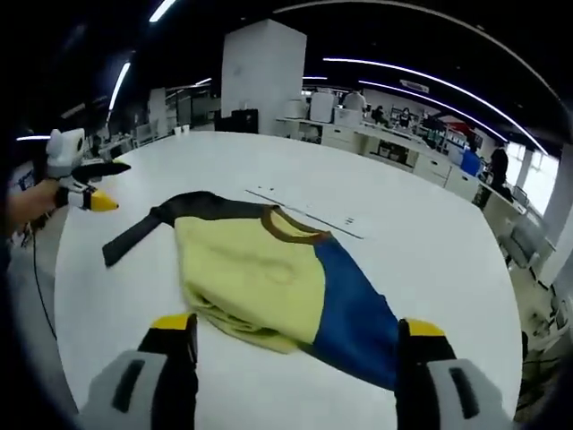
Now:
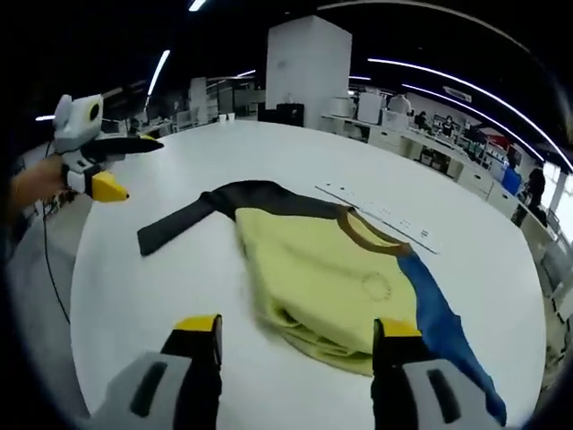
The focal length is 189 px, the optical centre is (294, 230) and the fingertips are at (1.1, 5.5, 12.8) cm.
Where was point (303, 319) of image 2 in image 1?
[217, 302]
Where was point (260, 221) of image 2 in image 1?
[194, 227]
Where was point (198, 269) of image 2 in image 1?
[147, 273]
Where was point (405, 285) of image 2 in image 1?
[315, 268]
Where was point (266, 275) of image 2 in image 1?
[191, 271]
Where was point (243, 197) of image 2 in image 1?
[184, 208]
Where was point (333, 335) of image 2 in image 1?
[240, 314]
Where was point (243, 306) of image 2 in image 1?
[179, 298]
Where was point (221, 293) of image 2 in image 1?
[165, 292]
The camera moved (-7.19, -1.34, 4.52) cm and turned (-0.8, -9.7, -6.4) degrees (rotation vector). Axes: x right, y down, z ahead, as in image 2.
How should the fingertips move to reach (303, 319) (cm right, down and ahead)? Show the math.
In image 1: (217, 302)
Lens distortion: too large to triangulate
Estimated depth ≈ 15.3 cm
Right of the camera ≈ 0.7 cm
Down from the camera ≈ 7.8 cm
From the fingertips = (right, down, depth) − fingertips = (0.7, 7.8, 15.3) − (1.1, 5.5, 12.8) = (-0.4, 2.3, 2.5) cm
Between the fingers? no
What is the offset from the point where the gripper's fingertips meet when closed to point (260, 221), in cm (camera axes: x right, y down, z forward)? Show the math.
In image 1: (194, 227)
Lens distortion: too large to triangulate
Estimated depth ≈ 28.1 cm
Right of the camera = (x − centre x) × depth / focal length = (260 − 294) × 28.1 / 189 = -5.1 cm
Down from the camera = (y − centre y) × depth / focal length = (221 − 230) × 28.1 / 189 = -1.3 cm
From the fingertips = (right, down, depth) − fingertips = (-5.1, -1.3, 28.1) − (1.1, 5.5, 12.8) = (-6.2, -6.8, 15.3) cm
Between the fingers? no
